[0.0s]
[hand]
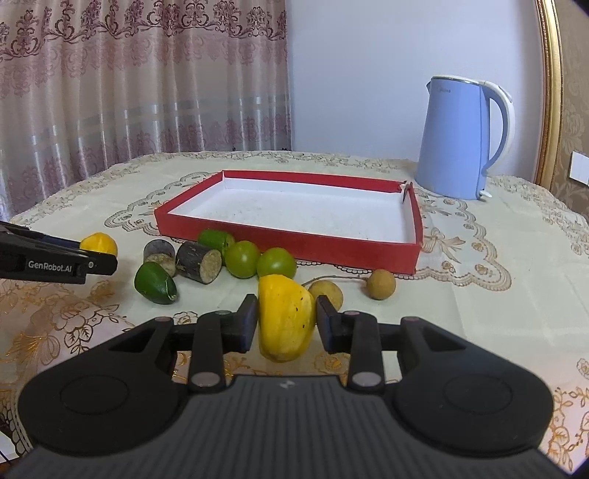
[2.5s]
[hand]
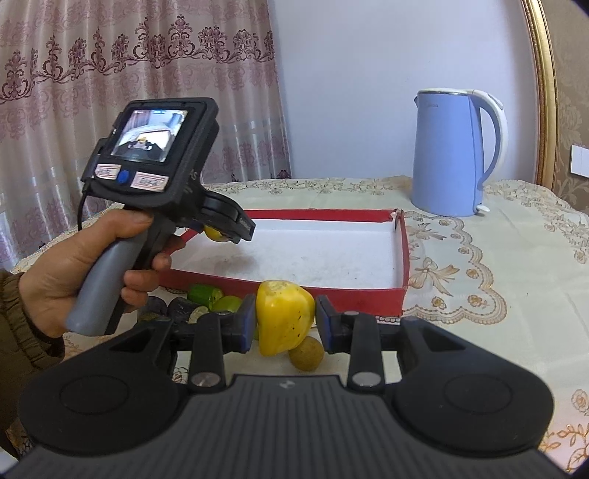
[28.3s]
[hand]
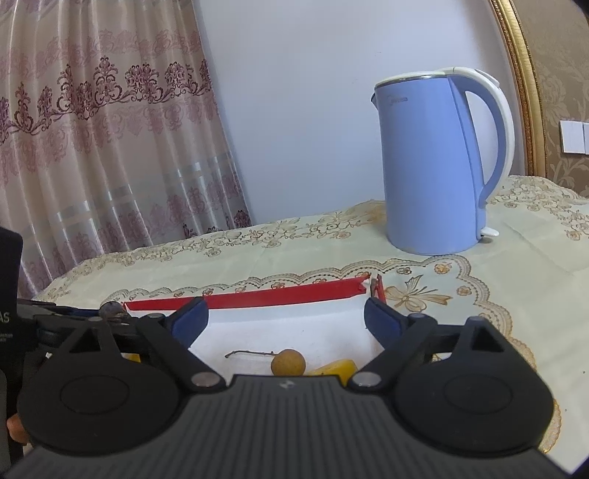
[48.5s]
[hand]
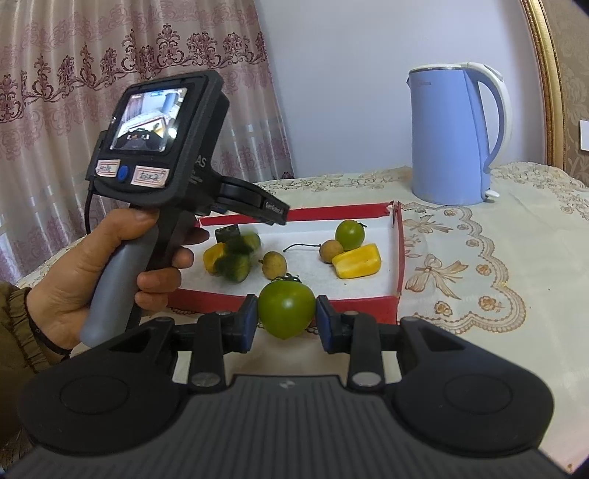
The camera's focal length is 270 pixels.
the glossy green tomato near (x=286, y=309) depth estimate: 13.2cm.
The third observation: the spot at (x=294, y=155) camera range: 117.8cm.
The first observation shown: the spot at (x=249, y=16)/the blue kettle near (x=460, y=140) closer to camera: The blue kettle near (x=460, y=140).
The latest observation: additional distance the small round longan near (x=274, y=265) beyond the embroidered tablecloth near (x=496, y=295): 9.6cm.
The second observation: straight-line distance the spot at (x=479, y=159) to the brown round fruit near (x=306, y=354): 44.2cm.
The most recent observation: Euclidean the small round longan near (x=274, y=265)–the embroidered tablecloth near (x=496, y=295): 23.1cm.
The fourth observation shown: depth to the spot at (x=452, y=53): 76.8cm.
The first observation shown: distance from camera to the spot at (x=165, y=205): 34.3cm.
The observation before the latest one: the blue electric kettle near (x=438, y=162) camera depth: 28.5cm.
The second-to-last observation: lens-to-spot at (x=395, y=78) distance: 27.5cm.
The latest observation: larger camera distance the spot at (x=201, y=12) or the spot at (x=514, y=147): The spot at (x=201, y=12).
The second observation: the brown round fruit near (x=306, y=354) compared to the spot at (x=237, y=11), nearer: The brown round fruit near (x=306, y=354).
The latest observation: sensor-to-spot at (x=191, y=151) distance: 13.7cm.
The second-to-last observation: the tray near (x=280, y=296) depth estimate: 27.3cm.
